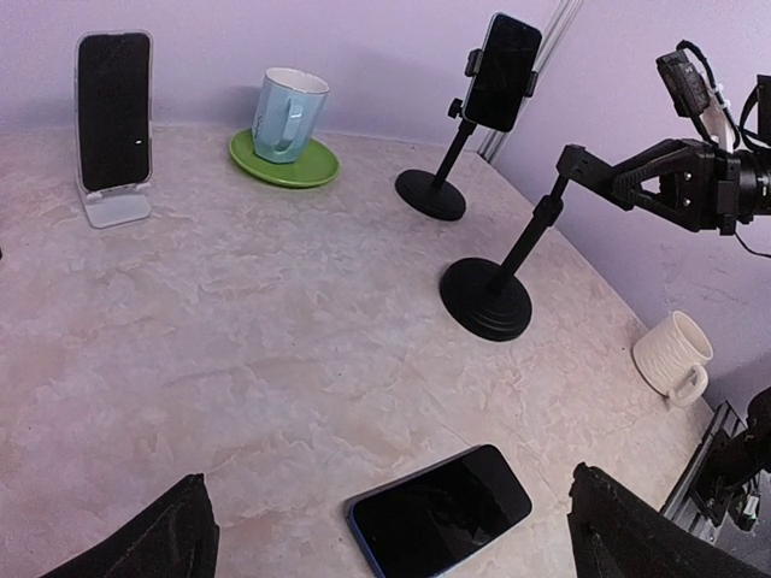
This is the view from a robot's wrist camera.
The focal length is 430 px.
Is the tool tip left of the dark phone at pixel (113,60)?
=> No
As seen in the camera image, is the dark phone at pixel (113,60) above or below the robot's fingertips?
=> The dark phone at pixel (113,60) appears above the robot's fingertips in the camera image.
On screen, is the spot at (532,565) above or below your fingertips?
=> In the photo, the spot at (532,565) is below the fingertips.
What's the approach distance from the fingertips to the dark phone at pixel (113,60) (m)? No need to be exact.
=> 0.28 metres or so.
